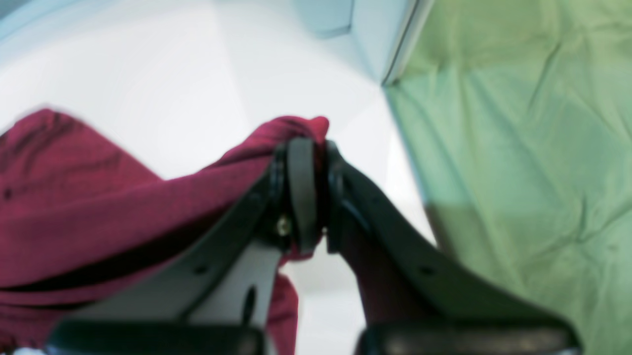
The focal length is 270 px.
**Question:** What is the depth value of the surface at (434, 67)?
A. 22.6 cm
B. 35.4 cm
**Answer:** B

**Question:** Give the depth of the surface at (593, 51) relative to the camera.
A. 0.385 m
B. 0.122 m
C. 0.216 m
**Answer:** A

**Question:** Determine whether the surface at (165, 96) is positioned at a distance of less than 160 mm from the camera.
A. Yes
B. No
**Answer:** B

